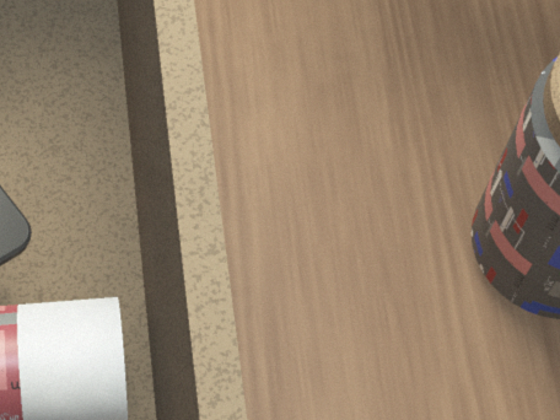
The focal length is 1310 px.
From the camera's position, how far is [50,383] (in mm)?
517

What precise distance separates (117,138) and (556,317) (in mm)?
228

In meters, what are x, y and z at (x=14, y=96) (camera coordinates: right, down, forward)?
(-0.128, -0.055, 0.646)

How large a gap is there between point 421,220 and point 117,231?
0.482 ft

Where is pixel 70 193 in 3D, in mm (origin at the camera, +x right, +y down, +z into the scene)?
(-98, -8, 623)

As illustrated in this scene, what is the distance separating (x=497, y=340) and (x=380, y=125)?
0.419ft

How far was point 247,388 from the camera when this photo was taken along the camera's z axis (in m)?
0.587

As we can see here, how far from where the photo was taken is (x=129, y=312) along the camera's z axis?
1.956 feet

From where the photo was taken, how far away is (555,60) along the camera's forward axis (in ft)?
1.733

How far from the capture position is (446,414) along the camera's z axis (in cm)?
59.1

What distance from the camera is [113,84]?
655 millimetres

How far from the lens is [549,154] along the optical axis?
1.726 ft

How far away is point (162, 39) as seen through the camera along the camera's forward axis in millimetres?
405

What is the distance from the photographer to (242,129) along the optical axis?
0.653 m

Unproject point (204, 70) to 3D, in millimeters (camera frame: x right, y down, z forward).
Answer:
(-38, -71, 668)
